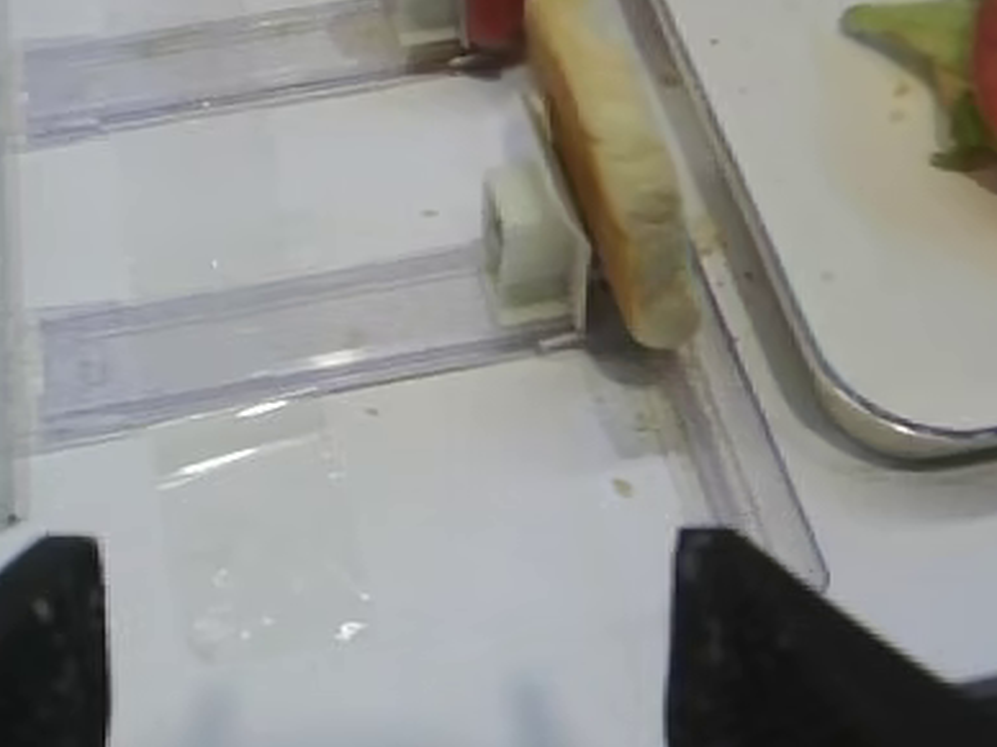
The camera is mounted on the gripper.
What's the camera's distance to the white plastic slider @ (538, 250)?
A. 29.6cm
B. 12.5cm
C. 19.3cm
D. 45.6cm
A.

